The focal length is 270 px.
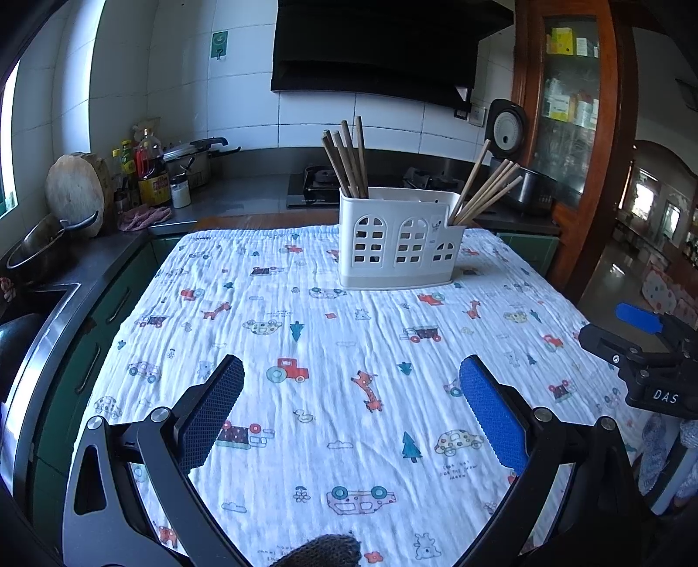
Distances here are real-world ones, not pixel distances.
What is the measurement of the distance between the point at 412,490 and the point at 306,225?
549mm

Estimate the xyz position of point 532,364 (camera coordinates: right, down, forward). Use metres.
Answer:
(0.238, 0.110, 0.286)

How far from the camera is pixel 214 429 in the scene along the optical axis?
77mm

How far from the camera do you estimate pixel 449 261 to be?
410mm

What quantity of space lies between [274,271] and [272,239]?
12.2 cm

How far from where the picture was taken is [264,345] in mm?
300

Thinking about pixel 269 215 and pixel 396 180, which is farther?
pixel 396 180

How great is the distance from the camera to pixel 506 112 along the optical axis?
2.985 ft

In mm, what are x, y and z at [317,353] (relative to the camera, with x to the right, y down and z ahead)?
(-39, 81, 297)

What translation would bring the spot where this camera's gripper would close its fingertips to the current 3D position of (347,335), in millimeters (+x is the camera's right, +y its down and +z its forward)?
(-6, 30, 192)

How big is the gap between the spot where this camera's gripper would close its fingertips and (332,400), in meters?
0.145

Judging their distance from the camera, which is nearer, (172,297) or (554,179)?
(172,297)

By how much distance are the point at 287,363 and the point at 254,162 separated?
102.3 centimetres

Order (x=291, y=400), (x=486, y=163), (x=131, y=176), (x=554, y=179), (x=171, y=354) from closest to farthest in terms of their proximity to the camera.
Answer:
(x=291, y=400)
(x=171, y=354)
(x=131, y=176)
(x=554, y=179)
(x=486, y=163)

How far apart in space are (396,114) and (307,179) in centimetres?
56.4

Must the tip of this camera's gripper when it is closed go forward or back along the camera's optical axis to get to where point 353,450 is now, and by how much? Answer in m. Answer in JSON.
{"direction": "forward", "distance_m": 0.074}

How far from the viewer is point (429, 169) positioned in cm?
118.0

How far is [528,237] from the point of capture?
2.799 ft

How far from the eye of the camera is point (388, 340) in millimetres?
320

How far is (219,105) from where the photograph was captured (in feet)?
2.825

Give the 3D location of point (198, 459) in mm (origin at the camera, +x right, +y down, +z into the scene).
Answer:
(-49, 56, 61)

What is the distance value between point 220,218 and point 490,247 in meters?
0.674

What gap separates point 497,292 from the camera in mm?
426

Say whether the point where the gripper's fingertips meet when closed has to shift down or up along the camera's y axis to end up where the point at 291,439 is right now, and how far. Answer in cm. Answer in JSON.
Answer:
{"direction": "down", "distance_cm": 10.8}

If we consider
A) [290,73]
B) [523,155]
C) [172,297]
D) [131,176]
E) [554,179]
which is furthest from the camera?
[523,155]

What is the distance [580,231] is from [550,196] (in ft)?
0.667
